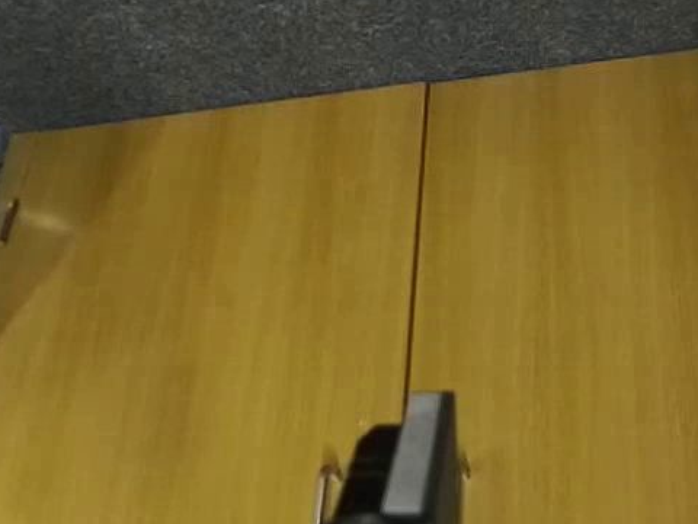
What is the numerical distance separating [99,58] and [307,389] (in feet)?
2.56

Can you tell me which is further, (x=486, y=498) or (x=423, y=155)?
(x=423, y=155)

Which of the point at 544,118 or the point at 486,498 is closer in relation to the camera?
the point at 486,498

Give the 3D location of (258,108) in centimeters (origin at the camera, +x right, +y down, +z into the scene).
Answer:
(-17.0, -30.4, 205.9)

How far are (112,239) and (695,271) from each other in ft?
3.60

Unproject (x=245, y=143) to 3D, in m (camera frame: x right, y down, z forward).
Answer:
(-0.192, -0.230, 2.022)

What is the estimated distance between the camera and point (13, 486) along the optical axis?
1.78 meters

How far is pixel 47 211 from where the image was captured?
2.10 meters

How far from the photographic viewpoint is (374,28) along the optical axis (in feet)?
6.04

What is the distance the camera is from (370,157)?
189.5 cm

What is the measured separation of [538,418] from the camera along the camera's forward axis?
1.51 m

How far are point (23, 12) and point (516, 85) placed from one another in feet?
2.92

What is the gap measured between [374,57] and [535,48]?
30.4cm

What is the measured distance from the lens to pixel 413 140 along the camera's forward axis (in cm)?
188.5

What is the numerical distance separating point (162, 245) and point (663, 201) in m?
0.93

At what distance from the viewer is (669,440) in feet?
4.64

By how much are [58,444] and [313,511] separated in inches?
19.48

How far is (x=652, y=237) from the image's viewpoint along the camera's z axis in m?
1.60

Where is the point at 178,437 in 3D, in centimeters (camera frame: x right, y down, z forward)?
(-27.5, 29.3, 171.8)

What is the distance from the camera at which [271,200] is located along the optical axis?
1.92 m
